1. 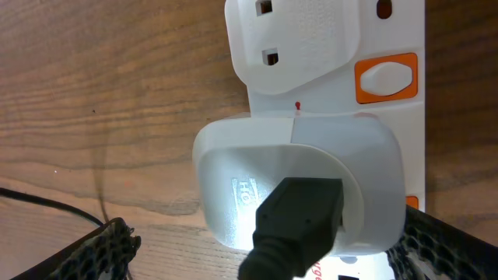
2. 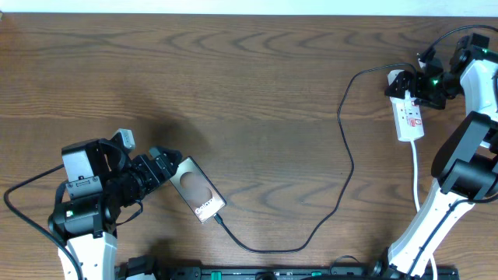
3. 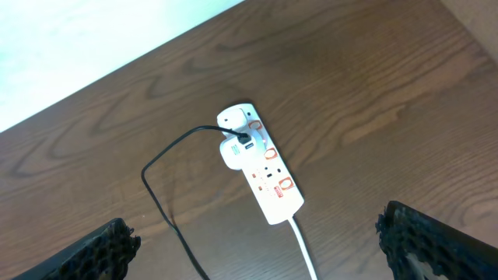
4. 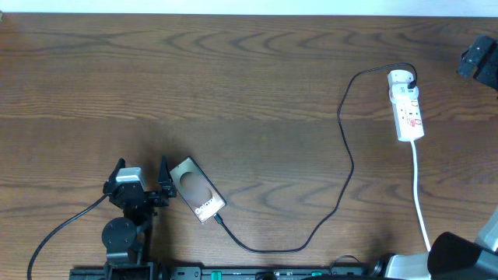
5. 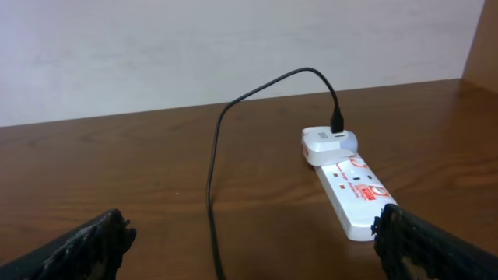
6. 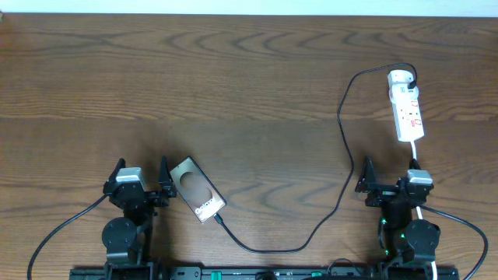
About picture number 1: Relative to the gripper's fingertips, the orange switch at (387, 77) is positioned 4.9 cm right, 5.4 cm up and 1.6 cm forward.
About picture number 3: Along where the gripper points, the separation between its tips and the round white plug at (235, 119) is 33.1 cm.
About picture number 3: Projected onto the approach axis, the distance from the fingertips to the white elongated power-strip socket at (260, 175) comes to 27.5 cm.
